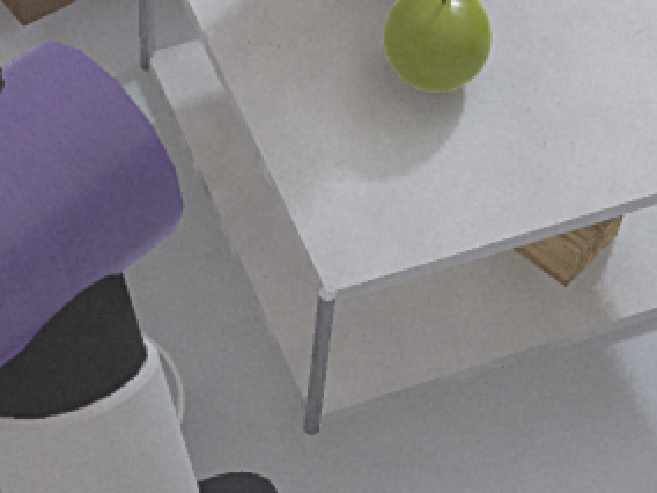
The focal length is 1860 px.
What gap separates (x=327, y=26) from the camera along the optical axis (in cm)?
117.1

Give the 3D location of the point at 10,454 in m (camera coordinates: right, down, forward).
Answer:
(-0.118, 0.077, 0.694)

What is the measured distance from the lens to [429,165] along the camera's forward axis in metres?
1.115

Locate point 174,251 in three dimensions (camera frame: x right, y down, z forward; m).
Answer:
(-0.103, 0.003, 1.257)

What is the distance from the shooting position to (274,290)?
122.9cm

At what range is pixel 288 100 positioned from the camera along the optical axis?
3.725 ft

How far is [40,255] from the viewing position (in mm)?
647

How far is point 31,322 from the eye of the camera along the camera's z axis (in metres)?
0.657

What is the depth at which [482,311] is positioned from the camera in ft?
4.038

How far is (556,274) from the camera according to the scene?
4.079 ft

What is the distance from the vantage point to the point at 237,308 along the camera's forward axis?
1.234 meters
